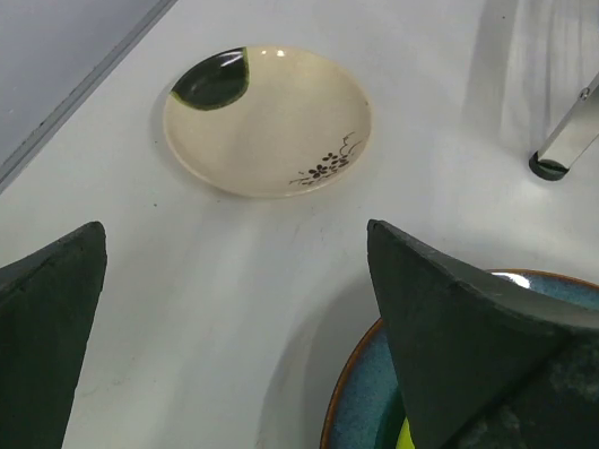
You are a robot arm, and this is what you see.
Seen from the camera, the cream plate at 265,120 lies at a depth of 336 millimeters.
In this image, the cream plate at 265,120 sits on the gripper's right.
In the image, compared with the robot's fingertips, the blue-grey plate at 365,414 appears lower.
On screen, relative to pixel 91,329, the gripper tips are higher.
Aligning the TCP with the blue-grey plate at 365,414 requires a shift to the right.
